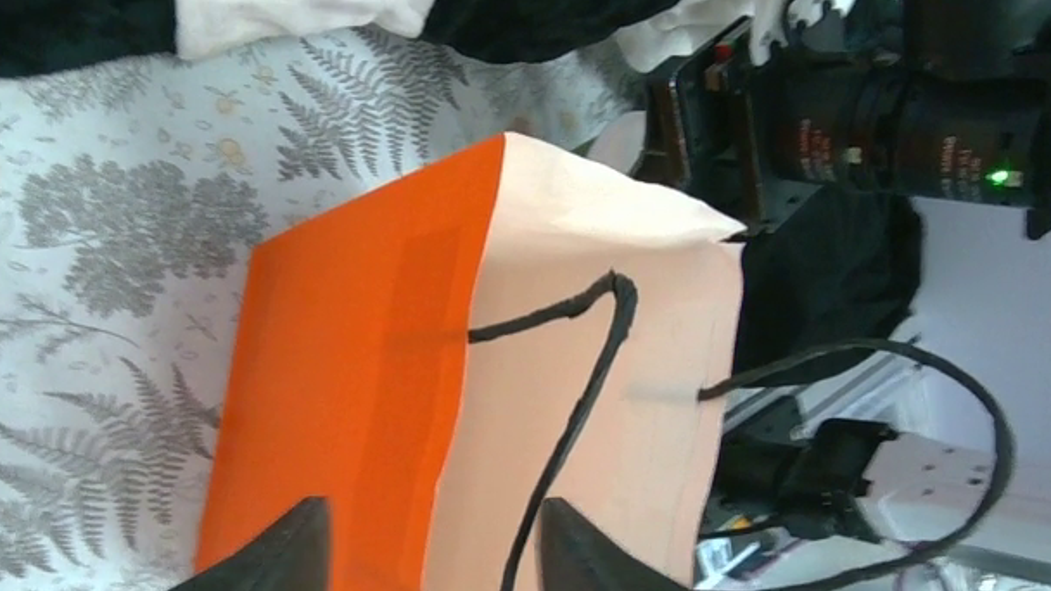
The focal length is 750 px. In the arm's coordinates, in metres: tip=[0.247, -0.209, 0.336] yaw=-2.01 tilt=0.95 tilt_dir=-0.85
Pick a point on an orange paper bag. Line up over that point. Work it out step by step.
Orange paper bag: at (391, 419)
Going straight down, the gripper lands at: (167, 422)
Gap right in the image ~ 0.033 m
Gap up in the image ~ 0.012 m
Image right, in the arm's axes = (cos(yaw), sin(yaw)) = (cos(-2.01), sin(-2.01)) = (-0.425, -0.905)
Image up, in the arm's axes = (-sin(yaw), cos(yaw)) = (0.905, -0.425)
Move = gap right * image right + gap up * image up = 0.033 * (-0.425, -0.905) + 0.012 * (0.905, -0.425) = (-0.003, -0.035) m
New position = tip + move = (0.247, -0.209) + (-0.003, -0.035) = (0.244, -0.244) m
Length of the move = sqrt((-0.003)**2 + (-0.035)**2) = 0.035 m
Already lined up (within 0.02 m)? 0.035 >= 0.02, so no
